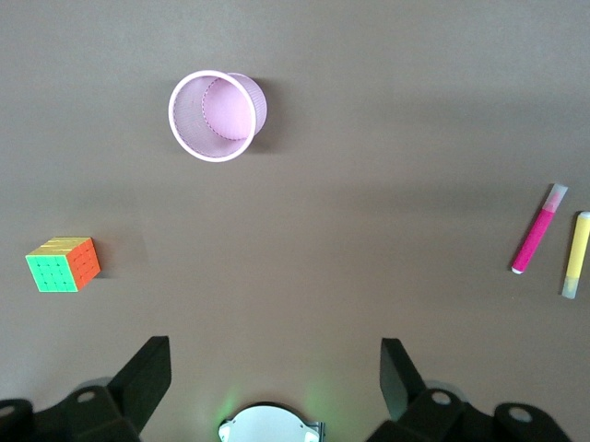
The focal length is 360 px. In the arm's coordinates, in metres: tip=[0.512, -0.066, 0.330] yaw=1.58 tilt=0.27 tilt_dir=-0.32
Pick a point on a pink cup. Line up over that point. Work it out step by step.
Pink cup: pixel (216, 108)
Spot straight below the gripper: (311, 187)
Error right in the picture ≈ -0.117 m
Error up in the picture ≈ 0.104 m
Picture right, in the arm's axes = (cos(yaw), sin(yaw)) = (cos(1.58), sin(1.58)) = (-0.009, 1.000)
Picture up, in the arm's axes = (-sin(yaw), cos(yaw)) = (-1.000, -0.009)
Move = error right × picture right + error up × picture up = -0.117 × (-0.009, 1.000) + 0.104 × (-1.000, -0.009) = (-0.103, -0.118) m
Goal = tip + move = (0.512, -0.066) + (-0.103, -0.118) = (0.409, -0.184) m
Length of the move = √((-0.103)² + (-0.118)²) = 0.157 m
Lined up to begin with (within 0.02 m)? 0.157 ≥ 0.02, so no
